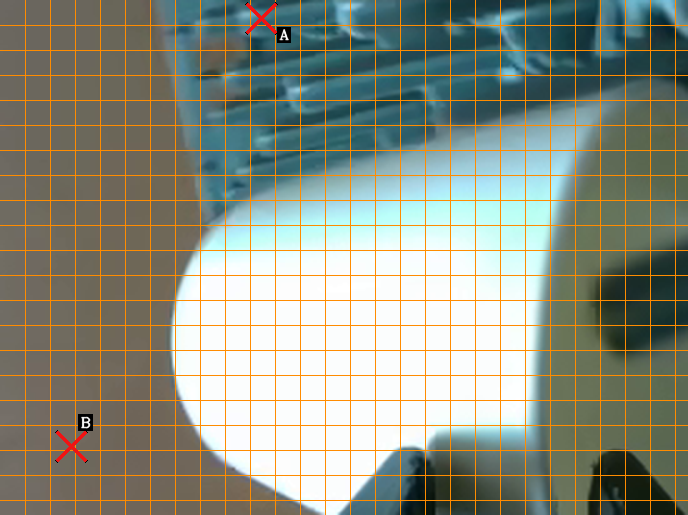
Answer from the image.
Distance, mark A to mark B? 17.1 inches
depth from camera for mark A 18.3 inches
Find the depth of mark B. 29.1 inches
